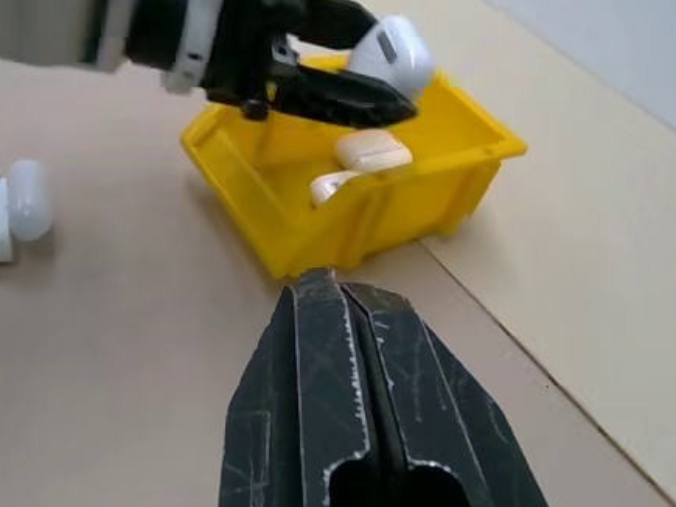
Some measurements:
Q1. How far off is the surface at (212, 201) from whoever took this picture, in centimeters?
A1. 36 centimeters

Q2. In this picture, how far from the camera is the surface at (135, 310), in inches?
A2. 12 inches

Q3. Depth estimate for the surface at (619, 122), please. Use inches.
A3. 24 inches

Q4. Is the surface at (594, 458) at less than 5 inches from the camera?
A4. no

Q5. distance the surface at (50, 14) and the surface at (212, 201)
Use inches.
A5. 6 inches

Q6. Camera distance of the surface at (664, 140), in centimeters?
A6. 61 centimeters

